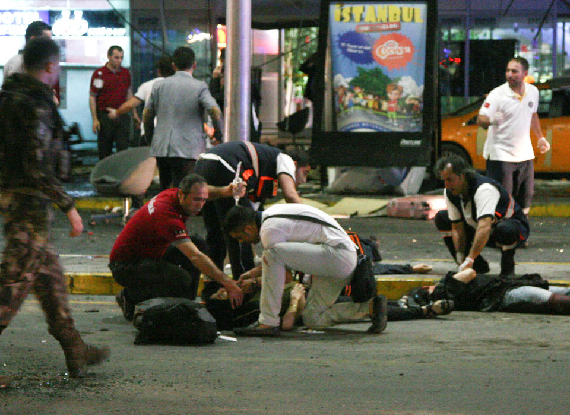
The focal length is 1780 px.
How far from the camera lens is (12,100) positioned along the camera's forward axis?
8.55 m

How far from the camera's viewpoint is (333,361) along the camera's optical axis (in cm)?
1026

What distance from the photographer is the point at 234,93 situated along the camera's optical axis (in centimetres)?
1568

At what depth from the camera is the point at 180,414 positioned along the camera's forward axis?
8.01 meters

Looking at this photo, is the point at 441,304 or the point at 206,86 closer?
the point at 441,304

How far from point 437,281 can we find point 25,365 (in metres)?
5.52

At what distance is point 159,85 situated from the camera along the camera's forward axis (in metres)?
16.6

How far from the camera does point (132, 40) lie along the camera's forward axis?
33125 mm

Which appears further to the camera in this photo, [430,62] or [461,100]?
[461,100]

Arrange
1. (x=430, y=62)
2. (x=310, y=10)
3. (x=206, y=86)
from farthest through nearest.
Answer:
(x=310, y=10) → (x=430, y=62) → (x=206, y=86)

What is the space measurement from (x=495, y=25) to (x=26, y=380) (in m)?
23.1

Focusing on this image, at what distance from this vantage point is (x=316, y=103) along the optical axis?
80.9 feet

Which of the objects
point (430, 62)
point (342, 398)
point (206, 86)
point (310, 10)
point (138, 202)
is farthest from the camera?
point (310, 10)

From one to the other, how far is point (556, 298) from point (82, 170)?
20.3 m

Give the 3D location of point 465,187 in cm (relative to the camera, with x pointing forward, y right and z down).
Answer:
(1439, 146, -16)

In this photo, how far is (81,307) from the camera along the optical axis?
1405cm

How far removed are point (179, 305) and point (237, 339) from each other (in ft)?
2.26

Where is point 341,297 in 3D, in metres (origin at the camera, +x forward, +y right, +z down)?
(12.93, 0.41, 0.65)

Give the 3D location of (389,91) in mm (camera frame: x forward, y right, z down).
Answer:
(24250, 1429, -1587)

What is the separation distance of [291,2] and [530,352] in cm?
1975

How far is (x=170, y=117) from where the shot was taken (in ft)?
54.1

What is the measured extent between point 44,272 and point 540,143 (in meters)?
10.1
